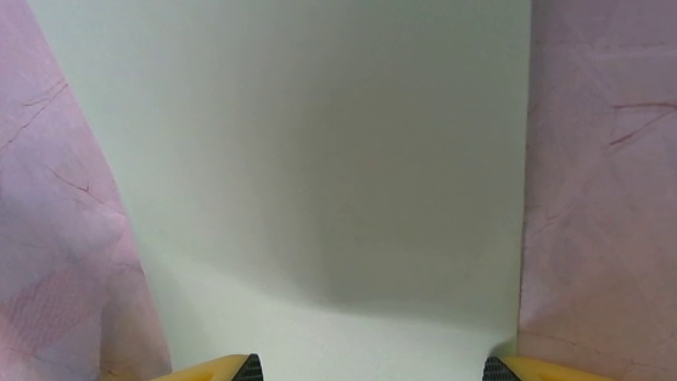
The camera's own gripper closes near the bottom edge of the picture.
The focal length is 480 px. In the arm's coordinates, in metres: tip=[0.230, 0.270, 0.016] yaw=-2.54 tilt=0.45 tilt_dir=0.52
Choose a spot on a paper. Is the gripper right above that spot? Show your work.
Paper: at (297, 77)
Going straight down, the gripper lands at: (395, 348)
Error right in the picture: about -0.019 m
Error up in the picture: about 0.055 m
Picture right, in the arm's axes = (cos(yaw), sin(yaw)) = (cos(-2.54), sin(-2.54)) = (-0.824, -0.566)
Picture up, in the arm's axes = (-sin(yaw), cos(yaw)) = (0.566, -0.824)
Move = error right * picture right + error up * picture up = -0.019 * (-0.824, -0.566) + 0.055 * (0.566, -0.824) = (0.047, -0.035) m
Target = tip + move = (0.230, 0.270) + (0.047, -0.035) = (0.277, 0.235) m
Length of the move = sqrt(0.047^2 + (-0.035)^2) = 0.059 m
Lined up (within 0.02 m)? 0.059 >= 0.02, so no
